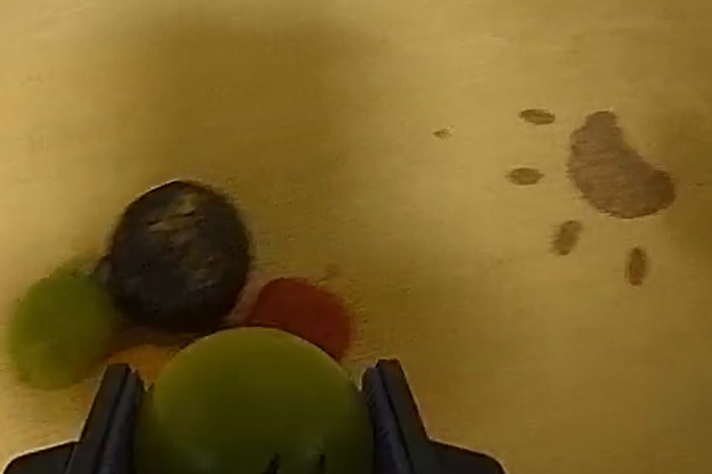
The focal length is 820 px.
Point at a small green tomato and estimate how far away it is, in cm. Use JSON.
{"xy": [60, 327], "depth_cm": 19.7}
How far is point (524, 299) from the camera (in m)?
0.24
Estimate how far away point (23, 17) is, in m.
0.27
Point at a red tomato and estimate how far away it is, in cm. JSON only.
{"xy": [303, 311], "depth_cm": 20.8}
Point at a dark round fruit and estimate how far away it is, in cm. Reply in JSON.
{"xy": [179, 251], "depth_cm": 21.2}
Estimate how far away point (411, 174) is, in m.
0.26
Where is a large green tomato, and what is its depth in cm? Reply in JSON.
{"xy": [257, 444], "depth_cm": 10.2}
